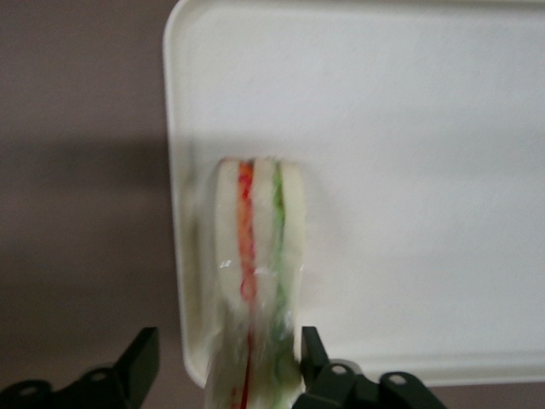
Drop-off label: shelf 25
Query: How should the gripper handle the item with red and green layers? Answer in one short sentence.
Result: Grip it gently so that it doesn't get squashed.
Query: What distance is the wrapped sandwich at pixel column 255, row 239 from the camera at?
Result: About 15.7 cm
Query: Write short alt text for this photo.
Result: Wrapped sandwich on a pale tray
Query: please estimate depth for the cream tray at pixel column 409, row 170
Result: About 22.3 cm
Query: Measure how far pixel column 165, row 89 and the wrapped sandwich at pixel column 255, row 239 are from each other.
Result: About 11.3 cm
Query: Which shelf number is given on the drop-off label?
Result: Shelf 25
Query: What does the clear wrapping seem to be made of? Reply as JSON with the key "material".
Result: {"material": "plastic"}
